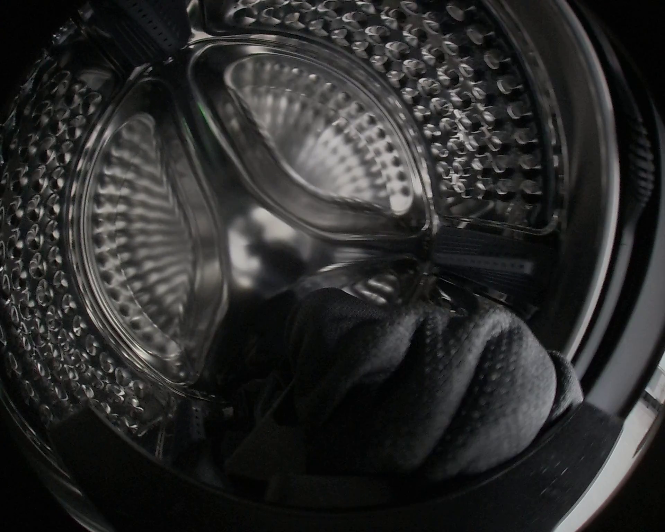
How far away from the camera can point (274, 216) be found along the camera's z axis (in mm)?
151

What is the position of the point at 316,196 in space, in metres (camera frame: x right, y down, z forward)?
(-0.015, -0.068, 0.169)

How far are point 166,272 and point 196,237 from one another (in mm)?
53

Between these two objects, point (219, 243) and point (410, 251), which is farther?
point (410, 251)

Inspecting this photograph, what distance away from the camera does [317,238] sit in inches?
6.86

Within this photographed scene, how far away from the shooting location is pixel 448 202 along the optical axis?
0.770 feet

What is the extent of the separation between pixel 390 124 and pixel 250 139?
7.80 inches

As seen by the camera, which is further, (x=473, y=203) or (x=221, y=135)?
(x=473, y=203)

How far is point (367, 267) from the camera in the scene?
0.761ft

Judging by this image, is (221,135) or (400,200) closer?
(221,135)

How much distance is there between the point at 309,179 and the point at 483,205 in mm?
222

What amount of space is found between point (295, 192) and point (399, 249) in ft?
0.565

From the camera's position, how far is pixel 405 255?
0.266m

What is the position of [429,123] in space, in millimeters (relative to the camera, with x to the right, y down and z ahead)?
(127, -187, 178)

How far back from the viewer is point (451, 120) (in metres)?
0.153

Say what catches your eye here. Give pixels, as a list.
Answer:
- drum [311,138]

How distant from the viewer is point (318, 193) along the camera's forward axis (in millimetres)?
170

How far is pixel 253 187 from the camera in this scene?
13.9 cm
